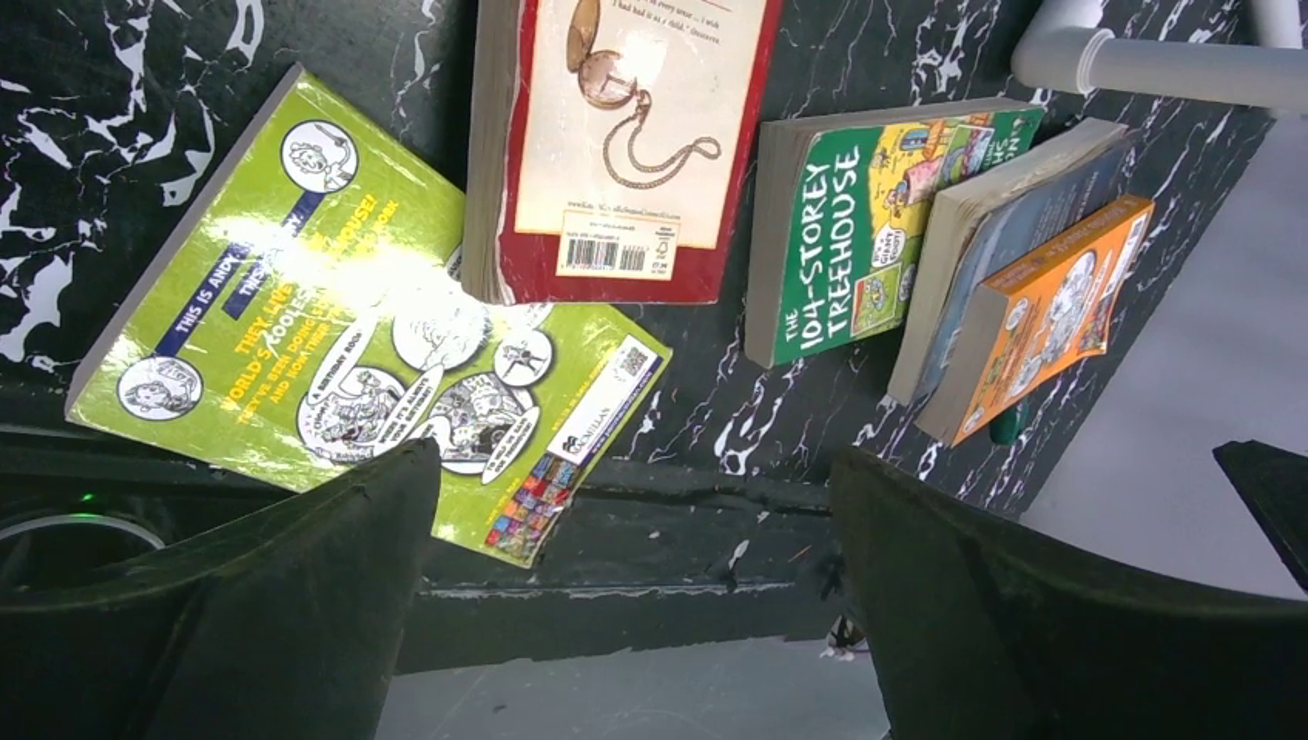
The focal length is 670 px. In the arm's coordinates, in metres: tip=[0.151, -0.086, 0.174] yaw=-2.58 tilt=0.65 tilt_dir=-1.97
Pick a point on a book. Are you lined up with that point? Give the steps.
Book: pixel (296, 347)
Spot straight below the gripper: (439, 267)
Offset right in the image ≈ -0.054 m
Offset up in the image ≈ -0.019 m
Image right, in the arm's axes = (cos(yaw), sin(yaw)) = (cos(-2.58), sin(-2.58)) = (-0.846, -0.533)
Image up, in the arm's axes = (-sin(yaw), cos(yaw)) = (0.533, -0.846)
Move = offset right · image right + offset up · image up = -0.054 · (-0.846, -0.533) + (-0.019) · (0.533, -0.846) = (0.036, 0.045) m
Goal = tip + move = (0.151, -0.086) + (0.036, 0.045) = (0.187, -0.041) m
Distance to move = √(0.036² + 0.045²) = 0.058 m
Lined up (within 0.02 m)? 0.058 ≥ 0.02, so no
